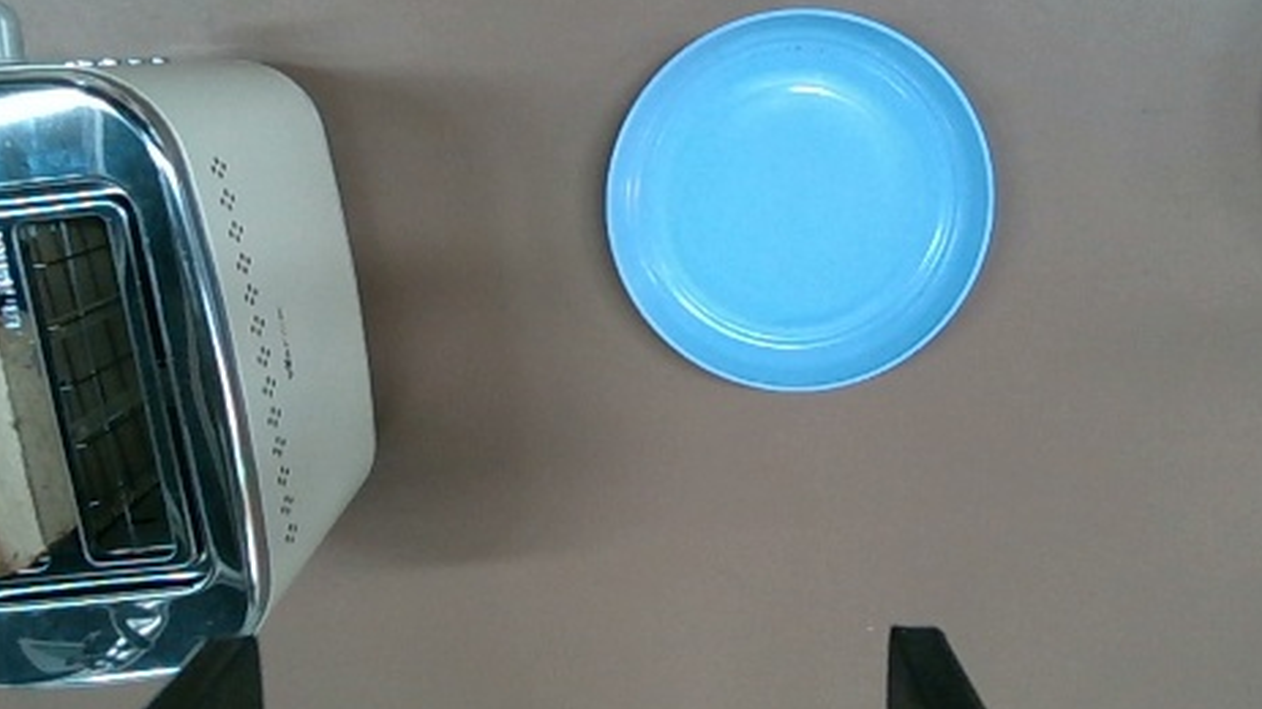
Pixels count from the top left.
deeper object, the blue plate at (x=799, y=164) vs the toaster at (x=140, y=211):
blue plate
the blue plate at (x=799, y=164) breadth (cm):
19.8
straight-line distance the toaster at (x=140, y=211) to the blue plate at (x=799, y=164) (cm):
31.4
